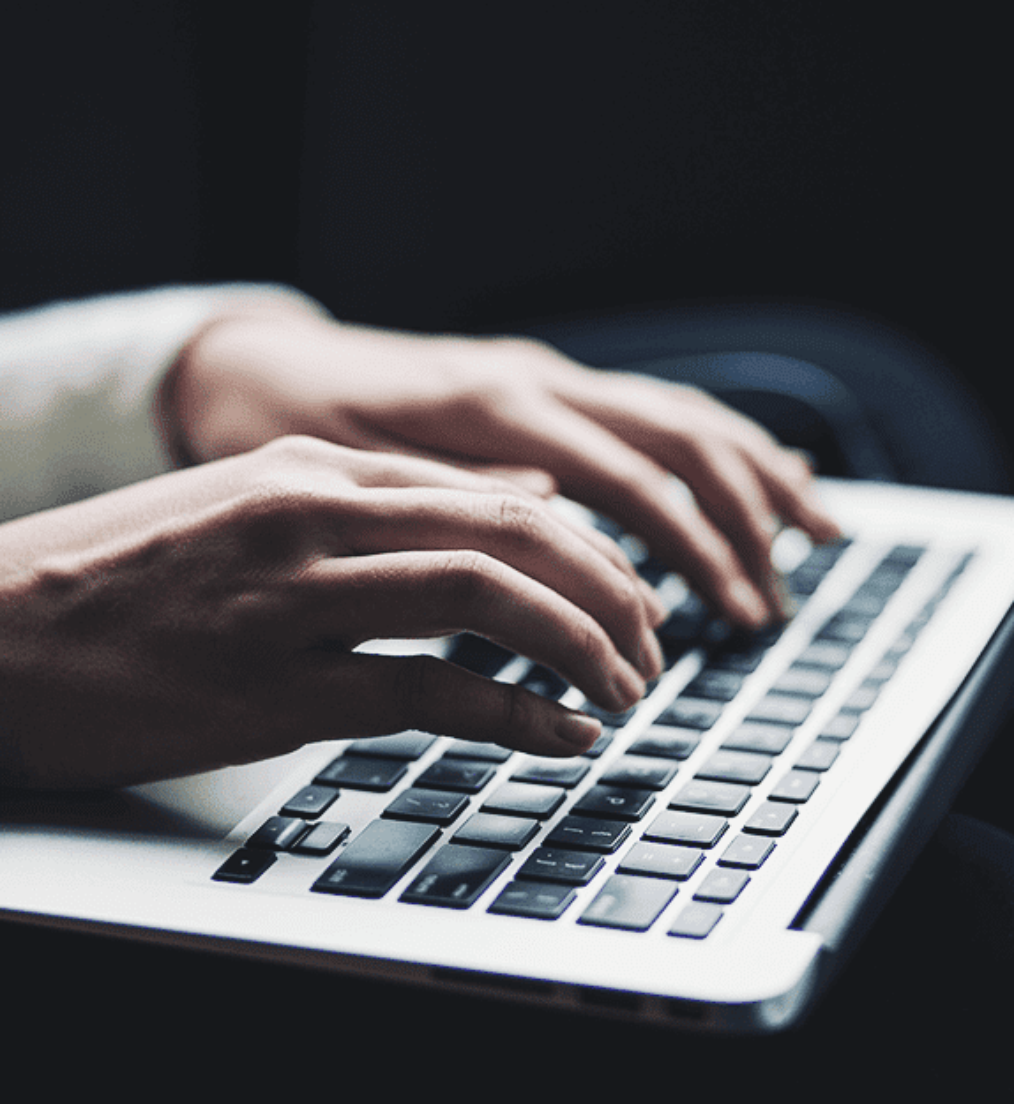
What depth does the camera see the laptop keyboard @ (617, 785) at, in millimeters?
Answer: Around 511 millimeters.
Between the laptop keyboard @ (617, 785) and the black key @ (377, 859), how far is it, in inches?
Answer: They're about 3 inches apart.
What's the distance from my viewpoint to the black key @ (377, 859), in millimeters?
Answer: I'd say 475 millimeters.
